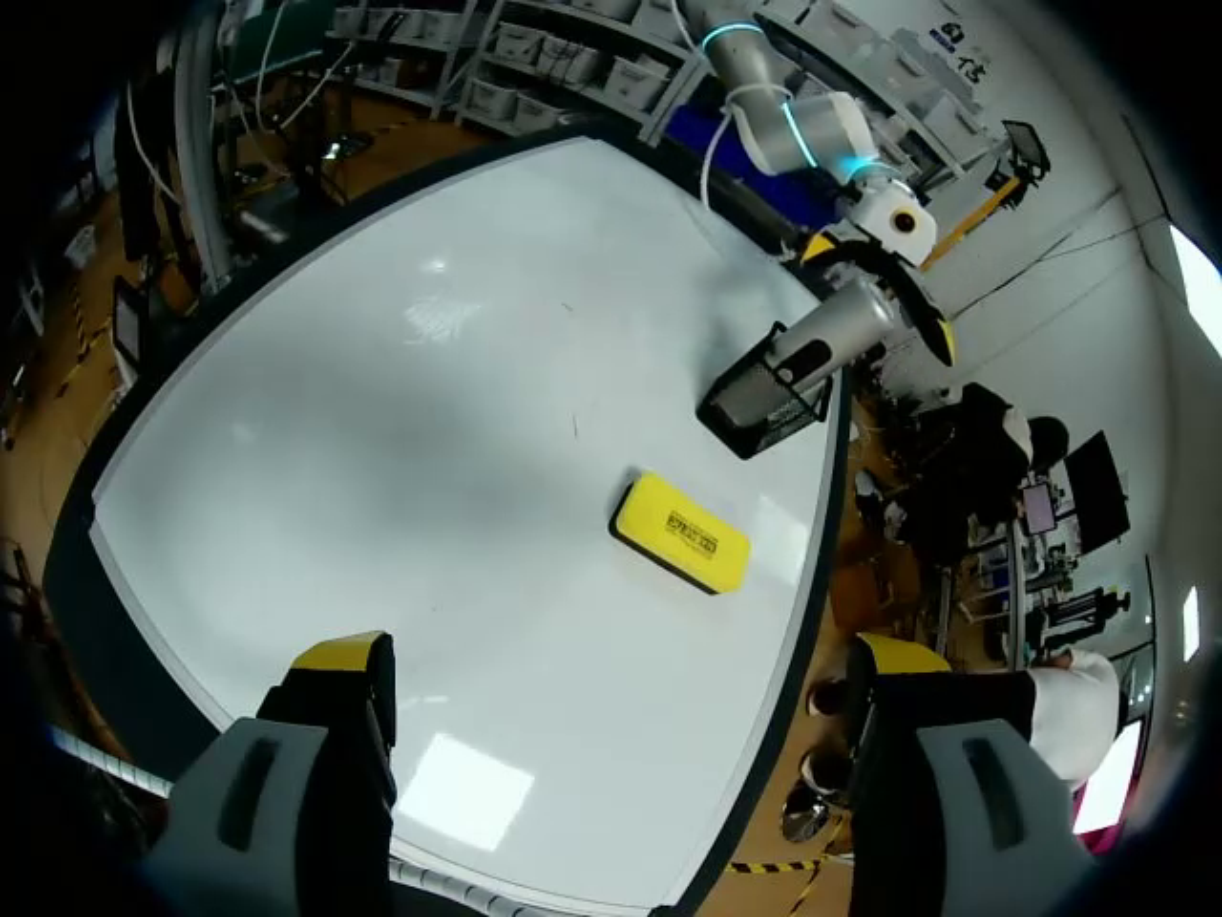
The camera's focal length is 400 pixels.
**Question:** If the robot collected items in top-down order as shown in the photo, which of the eraser @ (680, 533) or the probe @ (839, 339) would be collected later?
**Answer:** The eraser.

**Question:** Taking max over x of the image's centre point and the probe @ (839, 339), which would be picked, the centre or the object?
**Answer:** The object.

